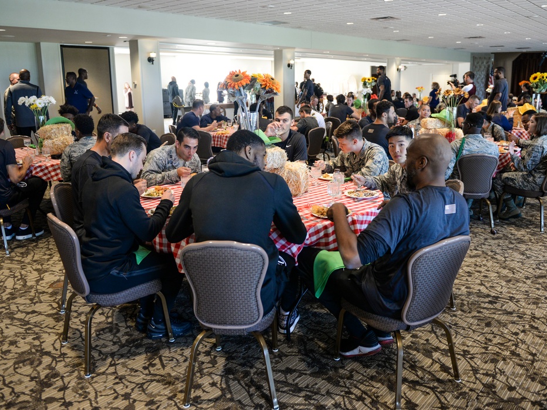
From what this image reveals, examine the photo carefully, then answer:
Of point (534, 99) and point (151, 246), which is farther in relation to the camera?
point (534, 99)

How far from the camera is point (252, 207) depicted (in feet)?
7.31

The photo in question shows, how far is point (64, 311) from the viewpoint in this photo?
3.39m

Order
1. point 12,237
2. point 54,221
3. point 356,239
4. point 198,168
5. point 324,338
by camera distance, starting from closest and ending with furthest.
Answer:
1. point 356,239
2. point 54,221
3. point 324,338
4. point 198,168
5. point 12,237

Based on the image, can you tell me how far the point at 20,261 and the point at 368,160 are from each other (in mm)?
3248

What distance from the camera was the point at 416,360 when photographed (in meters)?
2.76

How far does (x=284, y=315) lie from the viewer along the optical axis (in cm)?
302

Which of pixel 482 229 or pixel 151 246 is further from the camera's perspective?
pixel 482 229

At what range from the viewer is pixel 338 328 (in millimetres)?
2677

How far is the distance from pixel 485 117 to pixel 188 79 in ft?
42.7

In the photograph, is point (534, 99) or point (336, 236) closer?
point (336, 236)

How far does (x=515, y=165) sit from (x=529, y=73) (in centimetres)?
2331

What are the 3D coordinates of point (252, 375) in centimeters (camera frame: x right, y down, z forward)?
(-12, 94, 265)

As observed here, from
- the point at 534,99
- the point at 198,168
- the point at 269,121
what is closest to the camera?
the point at 198,168

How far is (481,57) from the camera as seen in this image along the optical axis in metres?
25.1

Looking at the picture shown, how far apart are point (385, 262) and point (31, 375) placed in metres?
2.02

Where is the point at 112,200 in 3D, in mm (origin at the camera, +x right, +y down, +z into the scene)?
(-832, -23, 2486)

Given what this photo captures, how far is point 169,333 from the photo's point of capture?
2968mm

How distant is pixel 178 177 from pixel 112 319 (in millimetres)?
1160

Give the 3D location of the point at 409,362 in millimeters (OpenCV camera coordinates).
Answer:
(779, 898, 2743)

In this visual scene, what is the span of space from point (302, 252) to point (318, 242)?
134 mm

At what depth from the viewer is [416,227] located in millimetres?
2095

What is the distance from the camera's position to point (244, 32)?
12.1 m
